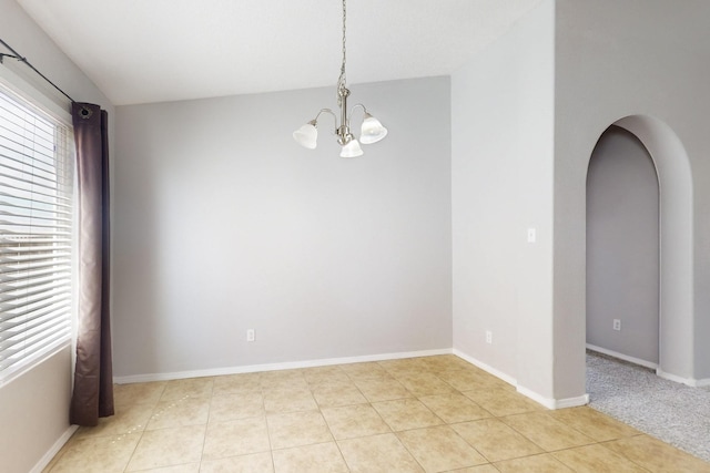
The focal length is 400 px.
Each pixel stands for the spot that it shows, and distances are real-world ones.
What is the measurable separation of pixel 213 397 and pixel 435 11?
350 centimetres

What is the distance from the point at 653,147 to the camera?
3547 millimetres

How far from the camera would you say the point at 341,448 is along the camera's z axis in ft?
8.30

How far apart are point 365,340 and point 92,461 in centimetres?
246

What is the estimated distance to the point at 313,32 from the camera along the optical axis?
9.93ft

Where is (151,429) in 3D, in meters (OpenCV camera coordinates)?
(-1.42, 1.35, 2.83)

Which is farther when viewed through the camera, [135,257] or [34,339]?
[135,257]

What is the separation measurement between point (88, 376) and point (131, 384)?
102 centimetres

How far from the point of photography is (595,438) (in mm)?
2555

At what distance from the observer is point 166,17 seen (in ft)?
8.43

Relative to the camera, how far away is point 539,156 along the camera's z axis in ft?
10.0

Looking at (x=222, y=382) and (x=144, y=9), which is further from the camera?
(x=222, y=382)

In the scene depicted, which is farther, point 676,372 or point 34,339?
point 676,372

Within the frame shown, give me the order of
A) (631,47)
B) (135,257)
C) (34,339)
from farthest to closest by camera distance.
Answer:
(135,257) > (631,47) > (34,339)

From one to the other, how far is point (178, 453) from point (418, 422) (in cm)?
158

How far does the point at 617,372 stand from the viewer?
371cm

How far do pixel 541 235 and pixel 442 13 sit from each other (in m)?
1.83

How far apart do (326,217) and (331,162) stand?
0.57 metres

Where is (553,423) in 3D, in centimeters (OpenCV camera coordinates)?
(135, 128, 276)

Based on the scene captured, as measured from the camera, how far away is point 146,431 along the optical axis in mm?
2797

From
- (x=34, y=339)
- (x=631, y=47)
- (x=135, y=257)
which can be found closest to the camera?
(x=34, y=339)

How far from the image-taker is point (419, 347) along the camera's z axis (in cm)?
432

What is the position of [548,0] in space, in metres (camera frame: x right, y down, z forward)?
(1.41, -1.72, 2.93)
